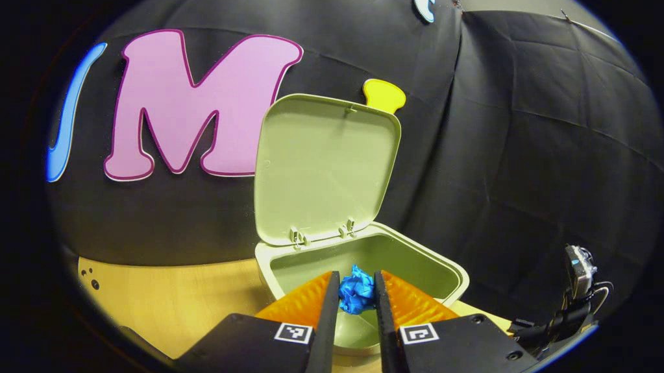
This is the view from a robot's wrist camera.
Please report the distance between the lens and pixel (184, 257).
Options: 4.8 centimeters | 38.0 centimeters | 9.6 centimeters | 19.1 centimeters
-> 38.0 centimeters
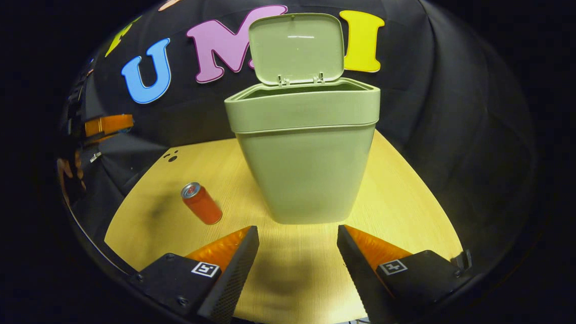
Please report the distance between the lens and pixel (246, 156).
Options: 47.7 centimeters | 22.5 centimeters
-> 22.5 centimeters
